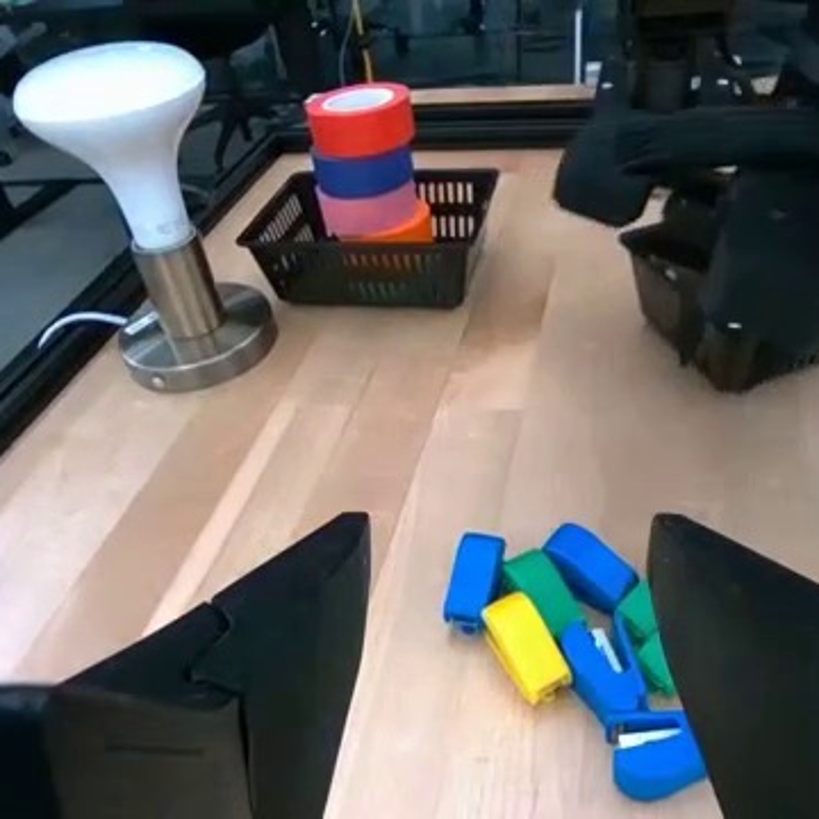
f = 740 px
Operator: Which vertical image direction should the gripper follow to keep its distance from the tape?
Robot: Down.
Operator: For the black basket at (324, 271) to reach the tape, which vertical direction in the image does it need to move?
Robot: Up.
Operator: The lamp is fixed in place; which horizontal direction should the black basket at (324, 271) be shifted to reach it?
Robot: Left.
